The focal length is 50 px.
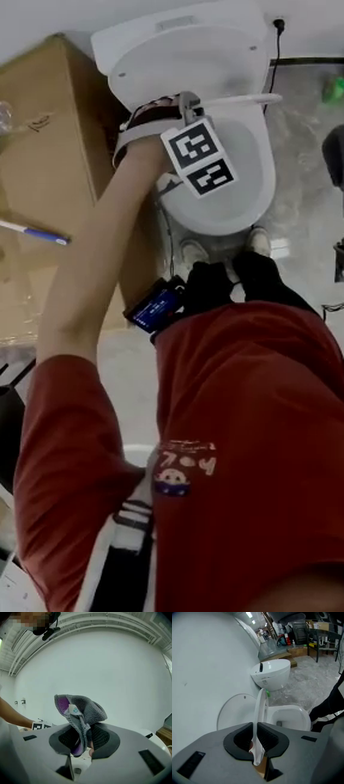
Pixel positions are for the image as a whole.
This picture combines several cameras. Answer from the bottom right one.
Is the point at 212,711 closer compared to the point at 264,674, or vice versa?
the point at 212,711

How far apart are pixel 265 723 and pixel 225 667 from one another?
2.003 ft

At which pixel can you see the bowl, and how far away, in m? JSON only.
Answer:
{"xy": [288, 716], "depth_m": 0.482}

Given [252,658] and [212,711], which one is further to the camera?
[252,658]

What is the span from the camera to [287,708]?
0.448m

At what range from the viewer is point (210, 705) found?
280mm

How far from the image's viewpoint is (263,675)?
2.333 feet

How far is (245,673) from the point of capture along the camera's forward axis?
72.1cm

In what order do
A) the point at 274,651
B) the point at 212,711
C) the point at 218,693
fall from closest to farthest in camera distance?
the point at 212,711 → the point at 218,693 → the point at 274,651

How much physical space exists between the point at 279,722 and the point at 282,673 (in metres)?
0.657

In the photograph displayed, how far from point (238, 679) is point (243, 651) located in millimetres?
680

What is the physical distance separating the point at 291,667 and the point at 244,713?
1441mm

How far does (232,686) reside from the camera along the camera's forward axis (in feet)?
1.624

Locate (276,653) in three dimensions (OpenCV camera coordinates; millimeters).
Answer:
(612, -1367, 1229)

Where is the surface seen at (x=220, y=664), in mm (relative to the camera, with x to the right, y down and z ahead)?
(-366, -339, 371)

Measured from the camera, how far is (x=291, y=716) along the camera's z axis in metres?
0.471

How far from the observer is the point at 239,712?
25.0cm

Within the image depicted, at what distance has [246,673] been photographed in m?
0.749
